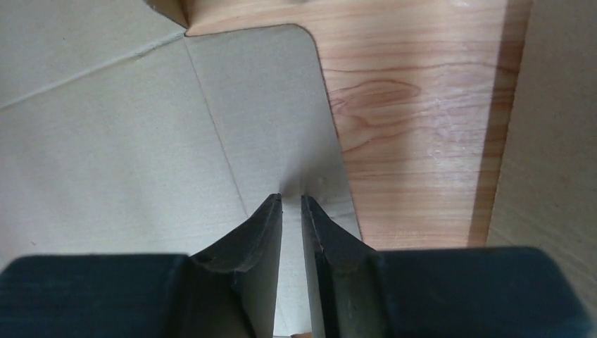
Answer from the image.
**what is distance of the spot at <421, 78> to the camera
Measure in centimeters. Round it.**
12

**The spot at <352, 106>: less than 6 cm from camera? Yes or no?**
No

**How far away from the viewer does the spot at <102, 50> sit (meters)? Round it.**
0.15

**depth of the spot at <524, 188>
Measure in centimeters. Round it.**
10

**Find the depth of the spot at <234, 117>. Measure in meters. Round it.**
0.15

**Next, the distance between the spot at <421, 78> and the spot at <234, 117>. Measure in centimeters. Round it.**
8

